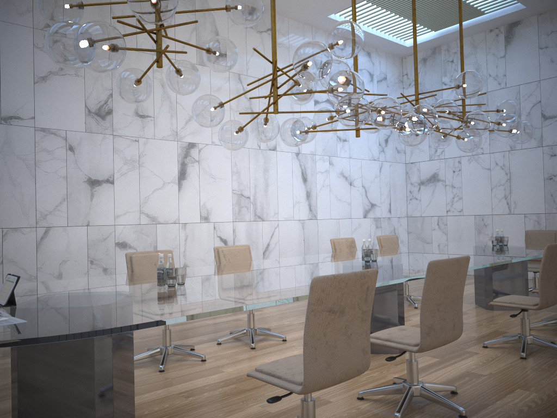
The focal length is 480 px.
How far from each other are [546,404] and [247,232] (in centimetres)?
556

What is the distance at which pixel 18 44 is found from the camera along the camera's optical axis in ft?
19.5

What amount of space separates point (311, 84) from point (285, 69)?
15.1 feet

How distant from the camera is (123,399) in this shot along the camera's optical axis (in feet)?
9.38

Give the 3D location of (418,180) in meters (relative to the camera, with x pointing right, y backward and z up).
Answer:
(3.20, -11.03, 0.65)

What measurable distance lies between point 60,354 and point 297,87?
9.82 ft

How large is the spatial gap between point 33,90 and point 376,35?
672cm

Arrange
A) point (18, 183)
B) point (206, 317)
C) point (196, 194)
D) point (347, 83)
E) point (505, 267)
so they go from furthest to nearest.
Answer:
1. point (196, 194)
2. point (505, 267)
3. point (18, 183)
4. point (347, 83)
5. point (206, 317)

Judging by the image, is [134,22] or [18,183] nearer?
[18,183]

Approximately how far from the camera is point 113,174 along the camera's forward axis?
668 cm

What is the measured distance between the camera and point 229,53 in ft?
12.3

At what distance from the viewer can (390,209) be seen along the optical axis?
10.9 meters

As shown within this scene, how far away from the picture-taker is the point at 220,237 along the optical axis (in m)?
7.80

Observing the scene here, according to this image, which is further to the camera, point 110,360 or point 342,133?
point 342,133

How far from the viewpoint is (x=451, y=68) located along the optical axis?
34.1 ft

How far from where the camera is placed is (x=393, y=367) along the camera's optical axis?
13.3ft

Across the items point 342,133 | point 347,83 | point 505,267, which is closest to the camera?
point 347,83

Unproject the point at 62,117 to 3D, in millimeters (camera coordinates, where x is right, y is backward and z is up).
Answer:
(-2801, -6249, 1180)

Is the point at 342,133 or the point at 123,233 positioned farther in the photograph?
the point at 342,133

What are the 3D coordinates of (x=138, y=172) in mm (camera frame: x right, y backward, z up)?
(-2008, -6914, 526)

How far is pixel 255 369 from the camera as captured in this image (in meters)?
2.64

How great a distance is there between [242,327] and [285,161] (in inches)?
152

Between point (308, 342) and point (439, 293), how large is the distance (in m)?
1.12
